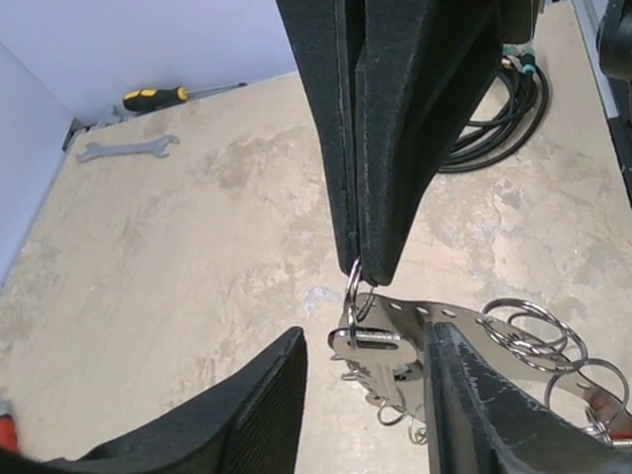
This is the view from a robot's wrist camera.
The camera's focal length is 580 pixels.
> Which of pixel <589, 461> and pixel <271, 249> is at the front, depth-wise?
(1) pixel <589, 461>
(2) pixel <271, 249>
(1)
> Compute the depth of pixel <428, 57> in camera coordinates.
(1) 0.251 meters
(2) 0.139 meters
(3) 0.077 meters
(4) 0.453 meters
(2)
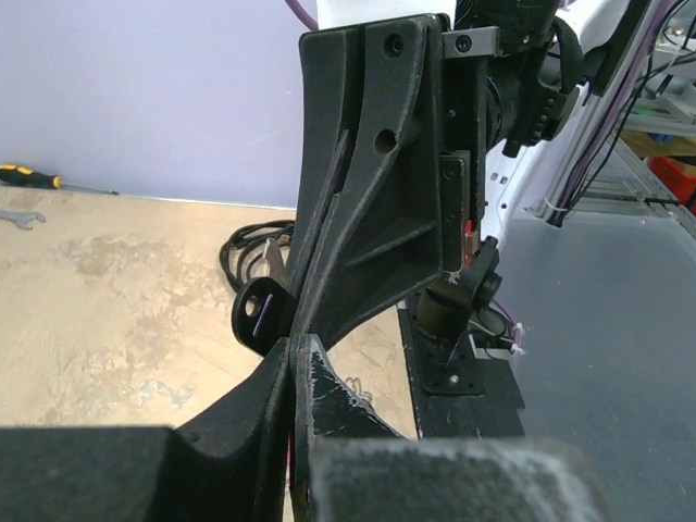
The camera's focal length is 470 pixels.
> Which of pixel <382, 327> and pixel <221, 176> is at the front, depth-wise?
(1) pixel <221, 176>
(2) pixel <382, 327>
(2)
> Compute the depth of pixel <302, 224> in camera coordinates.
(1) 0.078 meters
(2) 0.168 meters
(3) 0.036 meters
(2)
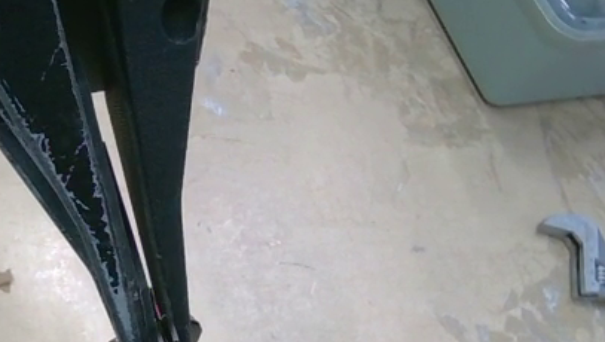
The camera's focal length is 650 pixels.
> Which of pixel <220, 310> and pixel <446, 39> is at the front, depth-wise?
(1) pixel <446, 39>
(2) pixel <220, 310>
(2)
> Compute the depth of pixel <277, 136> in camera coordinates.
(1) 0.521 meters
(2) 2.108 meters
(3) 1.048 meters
(1)
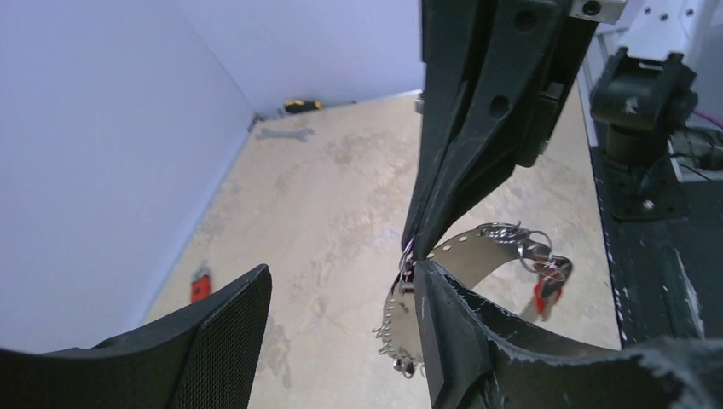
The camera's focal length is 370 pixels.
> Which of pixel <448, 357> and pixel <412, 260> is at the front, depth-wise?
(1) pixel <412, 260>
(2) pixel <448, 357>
(2)
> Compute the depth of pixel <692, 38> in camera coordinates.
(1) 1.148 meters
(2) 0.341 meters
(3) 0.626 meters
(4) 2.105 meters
(2)
